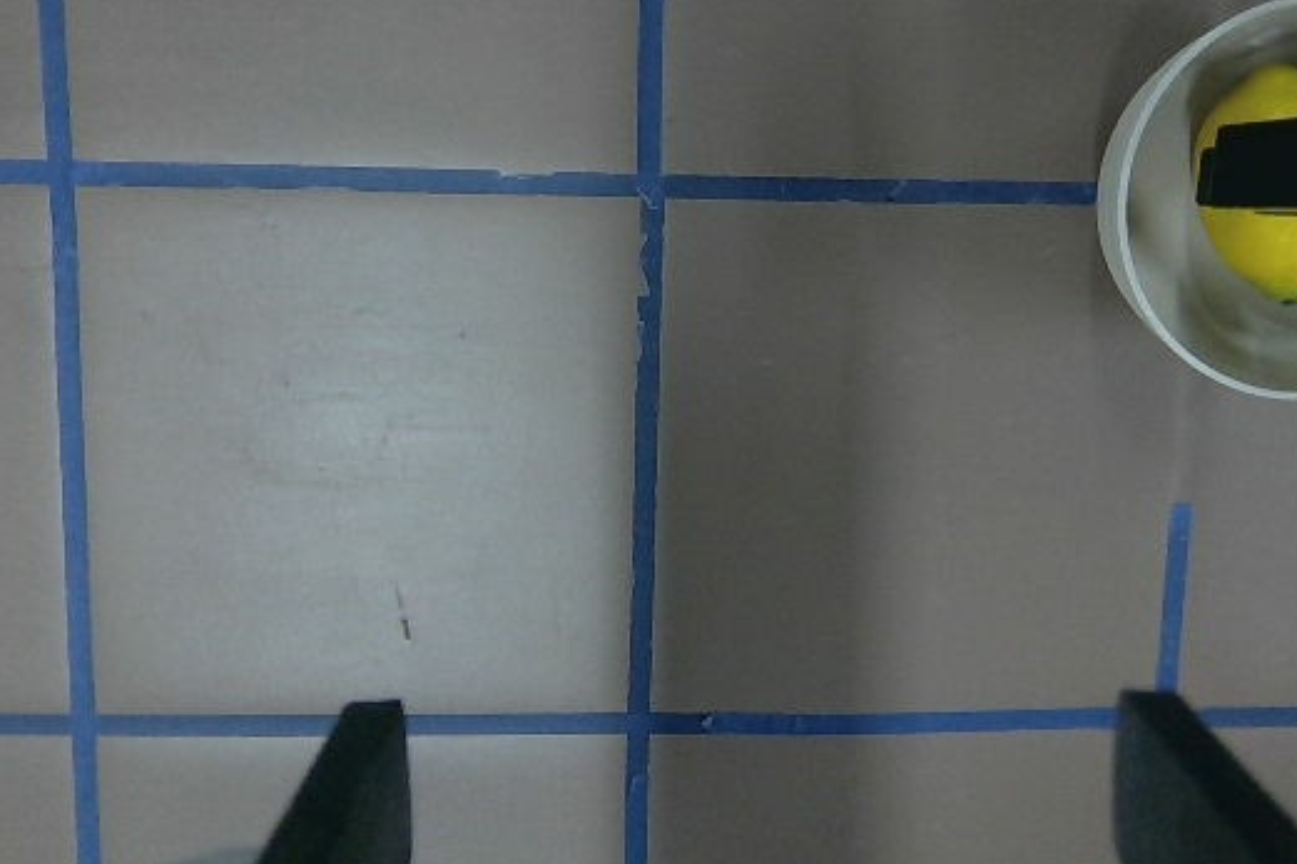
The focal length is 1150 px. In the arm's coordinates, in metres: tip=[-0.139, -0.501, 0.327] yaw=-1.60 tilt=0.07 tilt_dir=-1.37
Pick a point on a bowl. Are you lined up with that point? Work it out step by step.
Bowl: at (1278, 359)
Spot straight below the gripper: (648, 365)
Gap right in the picture ≈ 0.254 m
Gap up in the picture ≈ 0.000 m
Picture right, in the arm's axes = (cos(yaw), sin(yaw)) = (cos(-1.60), sin(-1.60)) = (-0.029, -1.000)
Picture up, in the arm's axes = (-sin(yaw), cos(yaw)) = (1.000, -0.029)
Move = gap right × picture right + gap up × picture up = 0.254 × (-0.029, -1.000) + 0.000 × (1.000, -0.029) = (-0.007, -0.254) m
New position = tip + move = (-0.139, -0.501) + (-0.007, -0.254) = (-0.146, -0.755) m
Length of the move = √((-0.007)² + (-0.254)²) = 0.254 m
Lined up (within 0.02 m)? 0.254 ≥ 0.02, so no
